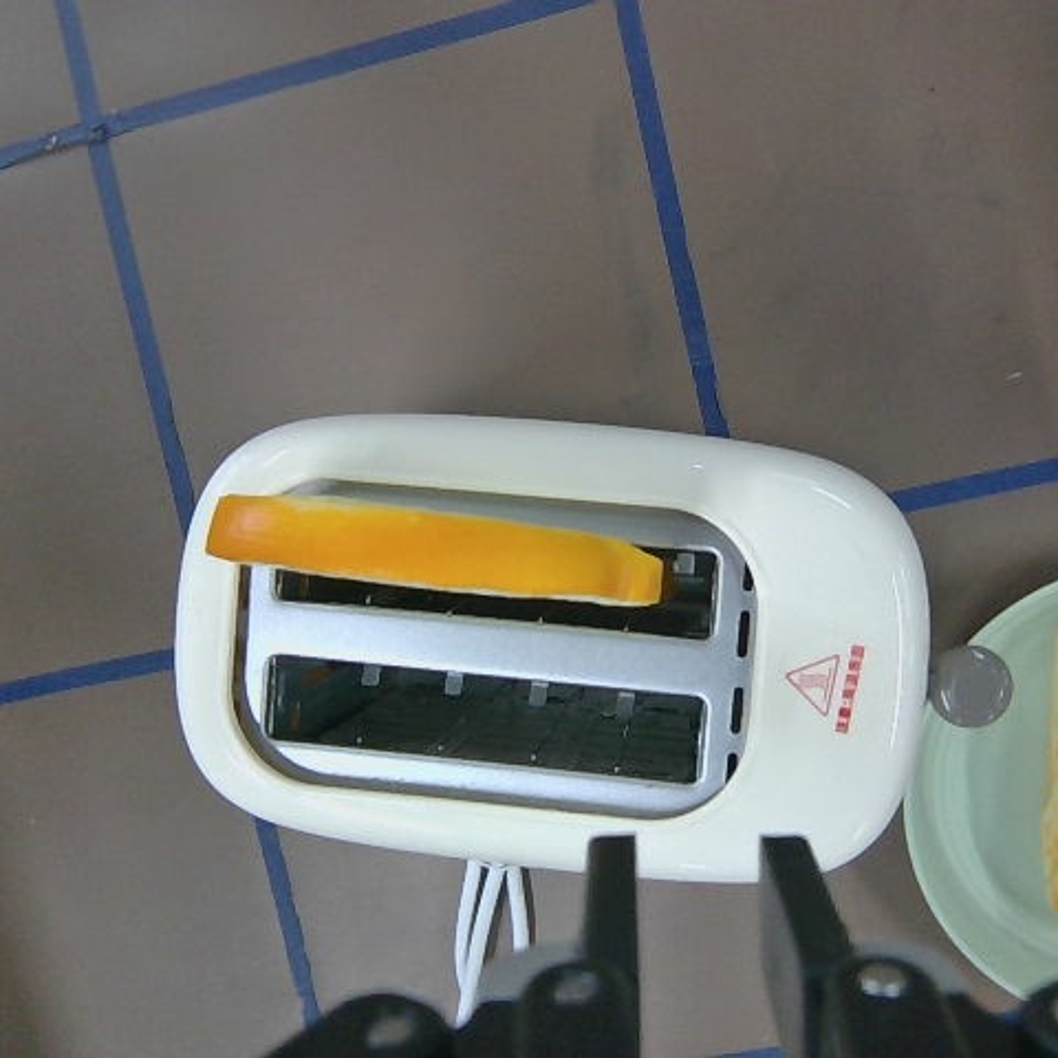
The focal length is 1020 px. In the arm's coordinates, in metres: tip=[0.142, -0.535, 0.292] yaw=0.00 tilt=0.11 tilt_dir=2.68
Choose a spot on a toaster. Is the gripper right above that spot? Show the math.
Toaster: at (497, 728)
Going straight down, the gripper lands at: (713, 713)
Gap right in the picture ≈ -0.071 m
Gap up in the picture ≈ -0.013 m
Picture right, in the arm's axes = (cos(yaw), sin(yaw)) = (cos(0.00), sin(0.00)) = (1.000, 0.000)
Picture up, in the arm's axes = (-sin(yaw), cos(yaw)) = (0.000, 1.000)
Move = gap right × picture right + gap up × picture up = -0.071 × (1.000, 0.000) + (-0.013) × (0.000, 1.000) = (-0.071, -0.013) m
Target = tip + move = (0.142, -0.535) + (-0.071, -0.013) = (0.071, -0.548) m
Distance to move = √((-0.071)² + (-0.013)²) = 0.072 m
Lined up (within 0.02 m)? 0.072 ≥ 0.02, so no
